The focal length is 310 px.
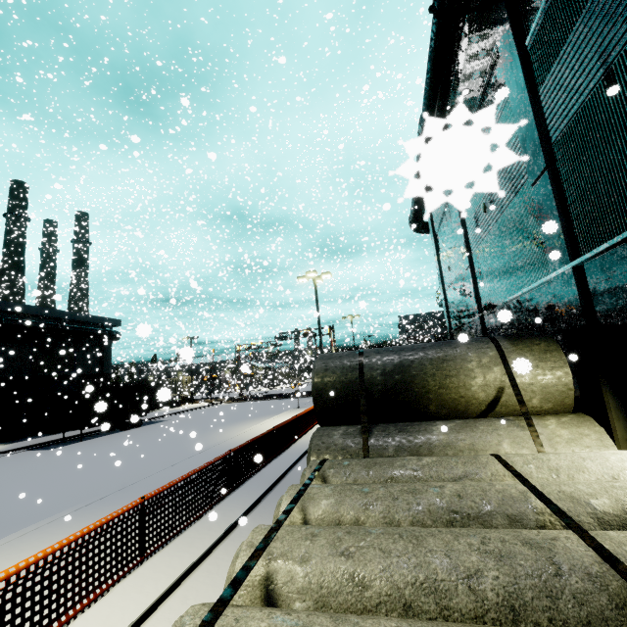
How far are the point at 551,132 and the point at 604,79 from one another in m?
1.89

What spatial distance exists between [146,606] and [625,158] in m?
10.6

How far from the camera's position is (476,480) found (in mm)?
4117

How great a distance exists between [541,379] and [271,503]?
7063mm

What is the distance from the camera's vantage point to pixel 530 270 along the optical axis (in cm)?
955

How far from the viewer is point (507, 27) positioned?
8469 millimetres

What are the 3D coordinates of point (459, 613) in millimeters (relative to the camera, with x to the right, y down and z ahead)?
(983, 2015, 2104)

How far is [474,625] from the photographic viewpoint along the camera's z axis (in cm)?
179

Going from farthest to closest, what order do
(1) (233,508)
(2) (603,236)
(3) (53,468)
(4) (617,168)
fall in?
(3) (53,468), (1) (233,508), (2) (603,236), (4) (617,168)

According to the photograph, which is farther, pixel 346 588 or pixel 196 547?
pixel 196 547

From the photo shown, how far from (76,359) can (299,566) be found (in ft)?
118

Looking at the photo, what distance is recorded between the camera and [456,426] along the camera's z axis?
6465 millimetres

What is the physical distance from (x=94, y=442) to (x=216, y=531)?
20285mm

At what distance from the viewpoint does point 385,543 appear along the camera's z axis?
257cm

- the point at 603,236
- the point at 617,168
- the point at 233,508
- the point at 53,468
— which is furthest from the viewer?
the point at 53,468

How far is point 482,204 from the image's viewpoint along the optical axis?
12.1m

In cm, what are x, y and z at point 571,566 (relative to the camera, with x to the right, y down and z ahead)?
(178, 175, 216)

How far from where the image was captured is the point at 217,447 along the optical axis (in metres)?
15.0

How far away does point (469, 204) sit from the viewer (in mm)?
7152

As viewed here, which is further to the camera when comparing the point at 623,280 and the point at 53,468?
the point at 53,468

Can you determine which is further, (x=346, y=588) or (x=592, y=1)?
(x=592, y=1)

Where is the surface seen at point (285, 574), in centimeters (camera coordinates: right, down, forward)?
(-22, 208, 250)

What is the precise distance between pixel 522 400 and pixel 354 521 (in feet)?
15.5
